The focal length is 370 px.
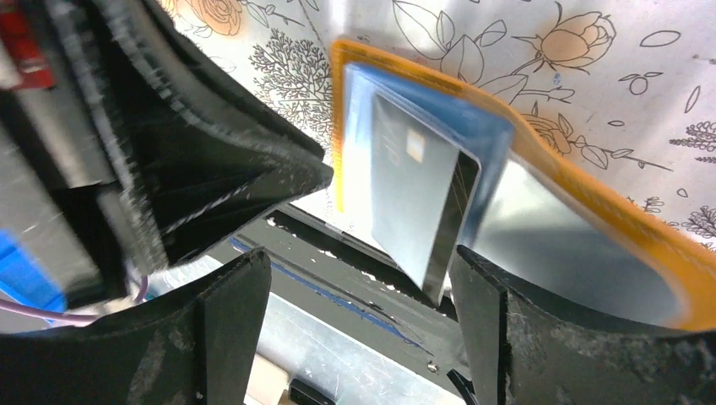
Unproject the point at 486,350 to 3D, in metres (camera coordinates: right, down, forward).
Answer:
(0.037, 0.042, 0.106)

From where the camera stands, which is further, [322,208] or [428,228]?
[322,208]

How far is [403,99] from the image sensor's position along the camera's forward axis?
144mm

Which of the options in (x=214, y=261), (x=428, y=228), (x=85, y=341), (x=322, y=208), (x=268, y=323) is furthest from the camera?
(x=268, y=323)

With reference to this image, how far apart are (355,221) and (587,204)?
128mm

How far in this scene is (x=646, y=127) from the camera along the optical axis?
4.62 inches

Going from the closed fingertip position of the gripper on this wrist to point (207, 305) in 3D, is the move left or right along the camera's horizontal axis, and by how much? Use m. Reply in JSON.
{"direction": "left", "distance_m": 0.037}

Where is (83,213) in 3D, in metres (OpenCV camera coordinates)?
(-0.076, 0.002, 0.098)

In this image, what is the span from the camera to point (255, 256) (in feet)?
0.427

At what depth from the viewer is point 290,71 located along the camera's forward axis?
168mm

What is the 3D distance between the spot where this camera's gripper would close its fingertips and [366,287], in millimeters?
132

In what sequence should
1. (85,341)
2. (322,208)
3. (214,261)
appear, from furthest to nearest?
(214,261) → (322,208) → (85,341)

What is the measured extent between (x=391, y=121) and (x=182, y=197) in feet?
0.282

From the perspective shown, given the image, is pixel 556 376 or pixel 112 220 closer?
pixel 556 376

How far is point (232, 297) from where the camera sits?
106 mm

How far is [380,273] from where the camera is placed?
257 millimetres

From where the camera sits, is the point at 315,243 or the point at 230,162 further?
the point at 315,243

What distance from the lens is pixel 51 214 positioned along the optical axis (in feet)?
0.280

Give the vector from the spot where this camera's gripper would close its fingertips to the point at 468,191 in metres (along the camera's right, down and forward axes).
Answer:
(0.044, -0.024, 0.000)

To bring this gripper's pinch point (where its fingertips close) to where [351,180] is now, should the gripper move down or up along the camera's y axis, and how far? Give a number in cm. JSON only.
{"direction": "up", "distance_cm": 3.2}

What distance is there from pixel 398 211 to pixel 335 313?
6.86 inches

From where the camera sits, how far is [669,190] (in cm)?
12.8

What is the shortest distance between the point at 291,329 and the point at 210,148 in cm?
34.9

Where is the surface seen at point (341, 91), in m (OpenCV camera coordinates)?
(-0.009, -0.051, 0.163)

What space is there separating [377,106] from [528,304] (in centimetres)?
10.0

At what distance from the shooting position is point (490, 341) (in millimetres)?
103

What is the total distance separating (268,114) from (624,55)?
0.122 metres
